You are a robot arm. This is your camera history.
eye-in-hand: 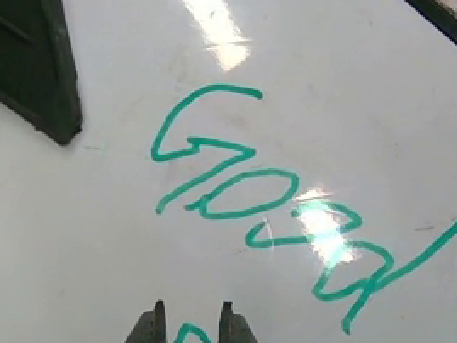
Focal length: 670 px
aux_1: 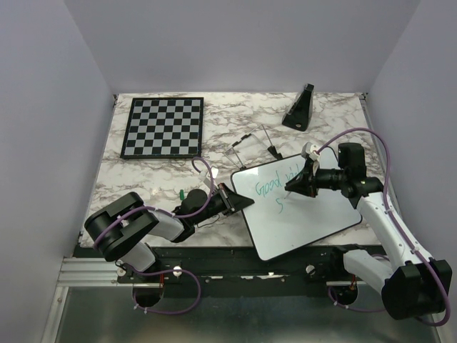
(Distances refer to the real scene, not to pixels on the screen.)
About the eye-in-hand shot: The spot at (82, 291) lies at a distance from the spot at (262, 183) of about 7.3 cm.
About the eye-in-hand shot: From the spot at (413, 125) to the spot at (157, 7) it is 9.4 cm.
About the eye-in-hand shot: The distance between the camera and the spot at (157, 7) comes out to 23.3 cm.
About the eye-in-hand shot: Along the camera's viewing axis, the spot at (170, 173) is 22.5 cm out.
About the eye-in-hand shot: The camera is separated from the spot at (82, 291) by 22.9 cm.
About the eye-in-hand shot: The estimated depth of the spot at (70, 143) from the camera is 23.6 cm.
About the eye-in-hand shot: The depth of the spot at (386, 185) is 20.7 cm.
